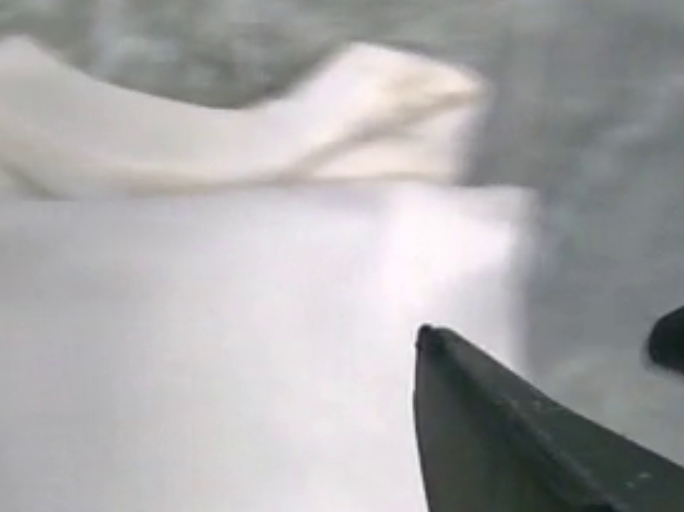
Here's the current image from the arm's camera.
What distance separates the spot at pixel (379, 329) from the camera, in inches? No need to be exact. Answer: 13 in from the camera.
How far is the spot at pixel (399, 269) from me, looking through this camera, in inches? No need to be exact. Answer: The spot at pixel (399, 269) sits about 13 in away.
Can you see whether the spot at pixel (677, 401) or the spot at pixel (332, 197) is farther from the camera? Answer: The spot at pixel (677, 401) lies farther out.
Quick one: the spot at pixel (289, 234) nearer the lens than the spot at pixel (555, 466)? Return a boolean. Answer: false
the depth at the spot at pixel (195, 11), in inches? No need to be exact. Answer: Roughly 11 in from the viewpoint.
